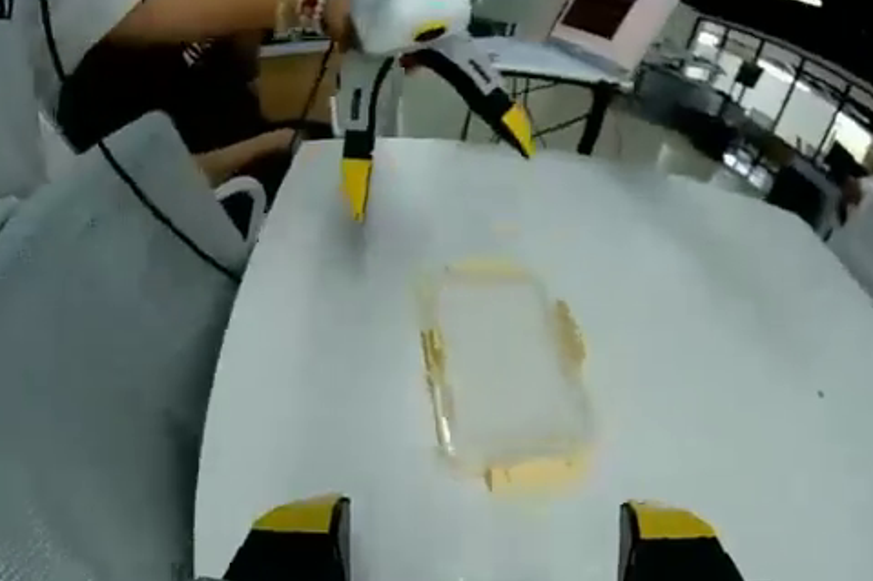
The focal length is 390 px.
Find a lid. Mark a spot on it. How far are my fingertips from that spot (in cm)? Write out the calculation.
Where the fingertips would meet: at (508, 492), depth: about 12.8 cm
Lid: at (503, 370), depth: about 27.6 cm
Forward = object depth - fingertip depth = 27.6 - 12.8 = 14.8 cm
Right of the fingertips: about 0.8 cm
Down from the fingertips: about -3.0 cm
Straight-line distance = sqrt(forward^2 + right^2 + down^2) = sqrt(14.8^2 + 0.8^2 + (-3.0)^2) = 15.1 cm
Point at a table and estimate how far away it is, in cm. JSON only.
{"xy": [737, 348], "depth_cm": 34.3}
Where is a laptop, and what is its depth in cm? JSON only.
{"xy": [600, 17], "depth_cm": 52.6}
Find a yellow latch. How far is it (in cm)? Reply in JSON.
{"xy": [531, 474], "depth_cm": 22.7}
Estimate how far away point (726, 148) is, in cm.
371.5
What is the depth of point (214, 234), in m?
0.271
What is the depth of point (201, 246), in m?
0.254
